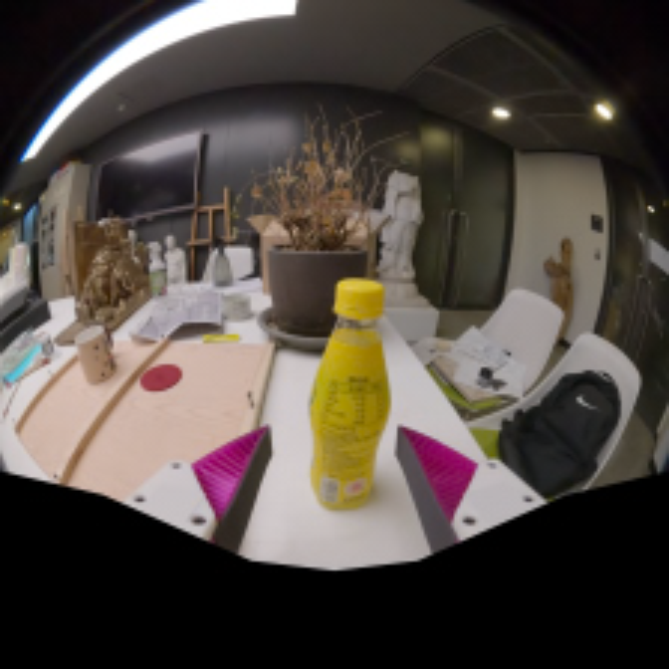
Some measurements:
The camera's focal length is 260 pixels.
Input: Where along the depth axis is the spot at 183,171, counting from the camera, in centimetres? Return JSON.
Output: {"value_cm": 188.1}
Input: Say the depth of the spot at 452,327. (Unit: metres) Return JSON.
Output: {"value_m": 2.764}
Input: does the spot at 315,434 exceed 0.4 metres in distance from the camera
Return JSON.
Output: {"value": false}
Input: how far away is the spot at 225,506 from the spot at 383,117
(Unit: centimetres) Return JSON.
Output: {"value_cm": 319.1}
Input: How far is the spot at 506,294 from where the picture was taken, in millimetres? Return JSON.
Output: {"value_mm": 3353}
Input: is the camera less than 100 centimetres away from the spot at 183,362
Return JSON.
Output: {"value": true}
